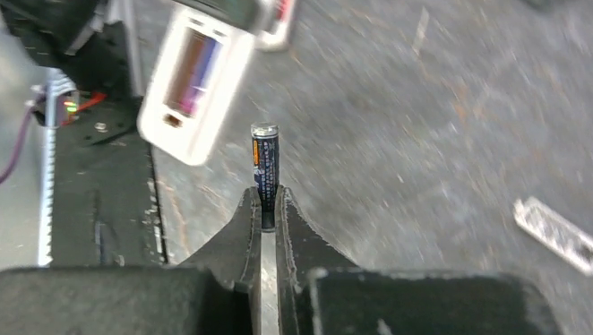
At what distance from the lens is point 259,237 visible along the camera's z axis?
97 millimetres

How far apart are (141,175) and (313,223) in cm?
18.7

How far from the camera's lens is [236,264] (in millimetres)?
76

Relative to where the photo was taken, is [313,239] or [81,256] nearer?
[313,239]

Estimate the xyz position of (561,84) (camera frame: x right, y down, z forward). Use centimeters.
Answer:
(23.6, -7.5, 35.5)

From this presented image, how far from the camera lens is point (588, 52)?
36.5 centimetres

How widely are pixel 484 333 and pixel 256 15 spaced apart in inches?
6.97

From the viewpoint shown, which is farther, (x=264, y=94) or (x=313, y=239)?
(x=264, y=94)

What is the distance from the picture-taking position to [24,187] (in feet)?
1.37

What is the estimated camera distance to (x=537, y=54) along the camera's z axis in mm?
373

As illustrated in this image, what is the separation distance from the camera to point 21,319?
0.03 meters

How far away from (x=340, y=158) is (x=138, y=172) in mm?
209

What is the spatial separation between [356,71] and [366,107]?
0.160 ft

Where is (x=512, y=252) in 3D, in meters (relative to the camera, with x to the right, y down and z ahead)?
(0.161, 0.063, 0.300)

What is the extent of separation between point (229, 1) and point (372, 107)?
229 mm

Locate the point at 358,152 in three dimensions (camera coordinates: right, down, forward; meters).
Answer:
(0.057, -0.014, 0.362)

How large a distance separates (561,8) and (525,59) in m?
0.08

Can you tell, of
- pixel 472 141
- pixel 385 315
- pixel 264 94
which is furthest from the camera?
pixel 264 94

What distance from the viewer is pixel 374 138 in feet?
1.20

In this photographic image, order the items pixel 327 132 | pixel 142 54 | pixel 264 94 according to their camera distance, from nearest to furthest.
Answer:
pixel 327 132, pixel 264 94, pixel 142 54

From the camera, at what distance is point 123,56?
0.47 meters

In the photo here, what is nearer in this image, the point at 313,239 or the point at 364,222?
the point at 313,239

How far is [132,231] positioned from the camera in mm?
366
